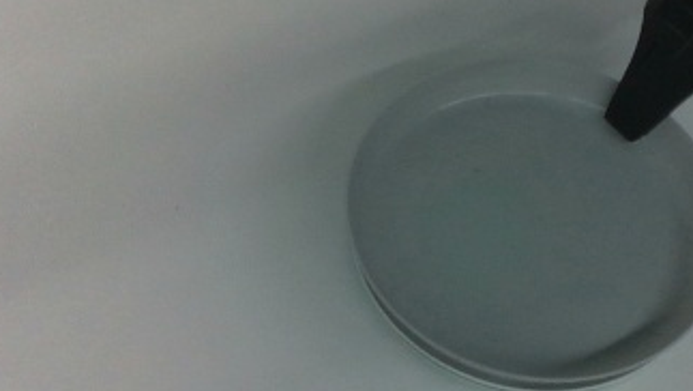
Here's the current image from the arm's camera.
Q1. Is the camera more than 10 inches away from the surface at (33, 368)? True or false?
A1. true

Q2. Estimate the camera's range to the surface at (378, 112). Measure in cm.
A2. 56.3 centimetres

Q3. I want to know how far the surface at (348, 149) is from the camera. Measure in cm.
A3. 54.6 centimetres

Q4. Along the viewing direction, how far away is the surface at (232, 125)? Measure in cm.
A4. 55.1 centimetres

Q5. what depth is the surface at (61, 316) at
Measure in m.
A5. 0.483 metres

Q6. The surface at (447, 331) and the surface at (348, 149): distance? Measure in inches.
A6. 4.9 inches

